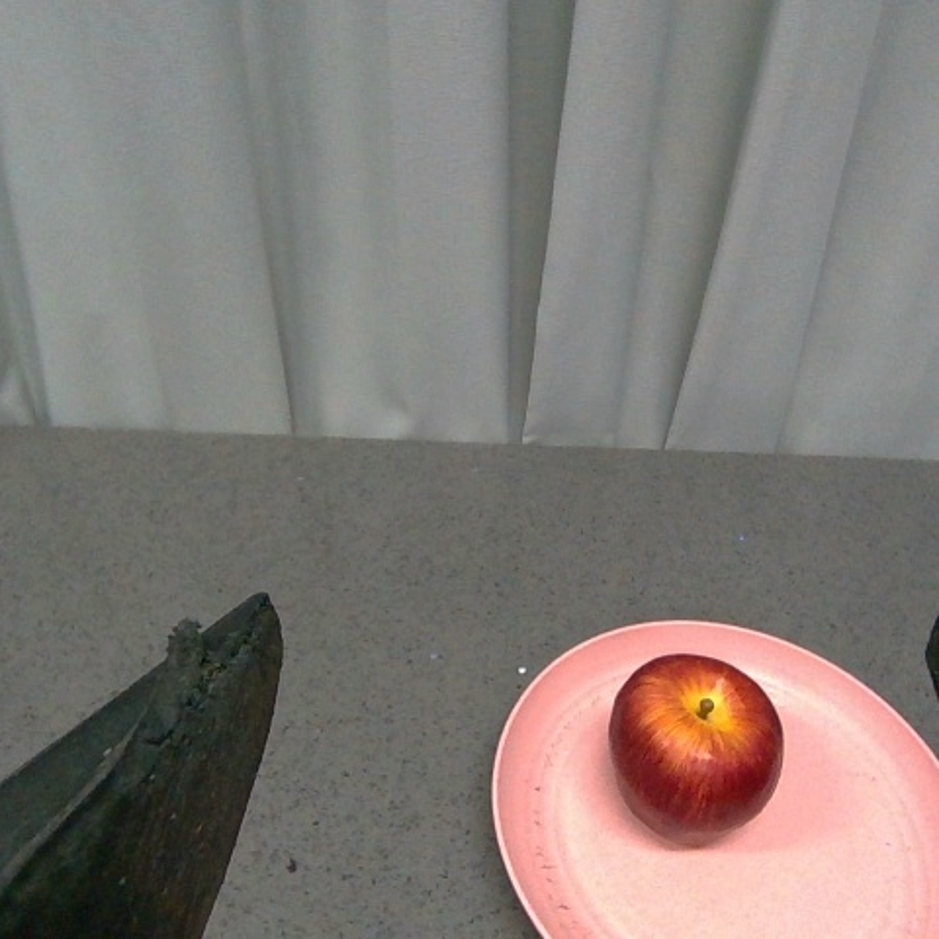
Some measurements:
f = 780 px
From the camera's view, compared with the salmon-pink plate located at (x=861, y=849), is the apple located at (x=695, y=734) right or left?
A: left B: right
A
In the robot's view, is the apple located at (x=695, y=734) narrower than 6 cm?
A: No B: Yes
A
